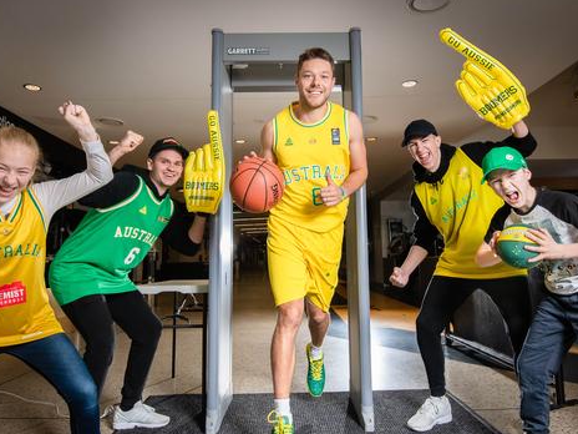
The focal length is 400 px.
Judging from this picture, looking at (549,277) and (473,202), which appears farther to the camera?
(473,202)

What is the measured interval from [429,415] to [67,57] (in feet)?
15.3

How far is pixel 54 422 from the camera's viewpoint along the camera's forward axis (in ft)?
7.90

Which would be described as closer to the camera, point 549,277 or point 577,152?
point 549,277

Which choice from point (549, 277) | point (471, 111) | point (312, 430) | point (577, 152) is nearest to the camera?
point (549, 277)

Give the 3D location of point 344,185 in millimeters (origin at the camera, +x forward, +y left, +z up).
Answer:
(2057, -284, 163)

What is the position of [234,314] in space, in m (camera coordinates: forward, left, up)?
(7.28, 0.97, -1.76)

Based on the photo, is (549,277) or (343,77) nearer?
(549,277)

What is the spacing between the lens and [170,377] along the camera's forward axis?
3453mm

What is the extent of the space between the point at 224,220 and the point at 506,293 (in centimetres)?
157

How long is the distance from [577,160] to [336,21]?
287 inches

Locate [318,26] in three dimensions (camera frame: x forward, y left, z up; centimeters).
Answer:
(378, -28, 179)

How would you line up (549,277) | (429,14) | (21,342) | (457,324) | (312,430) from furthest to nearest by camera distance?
(457,324)
(429,14)
(312,430)
(549,277)
(21,342)

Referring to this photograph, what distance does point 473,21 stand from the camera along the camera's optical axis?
12.2 ft

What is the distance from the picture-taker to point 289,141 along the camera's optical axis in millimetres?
2154

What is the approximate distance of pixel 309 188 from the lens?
2094mm

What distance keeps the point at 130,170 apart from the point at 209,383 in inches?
50.4

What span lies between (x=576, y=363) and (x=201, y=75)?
4836 millimetres

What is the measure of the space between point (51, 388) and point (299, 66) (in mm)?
2958

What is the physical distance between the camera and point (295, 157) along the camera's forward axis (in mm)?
2134

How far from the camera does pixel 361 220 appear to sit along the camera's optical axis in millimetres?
2295

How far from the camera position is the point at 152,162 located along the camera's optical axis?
233 centimetres

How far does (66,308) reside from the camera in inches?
80.6
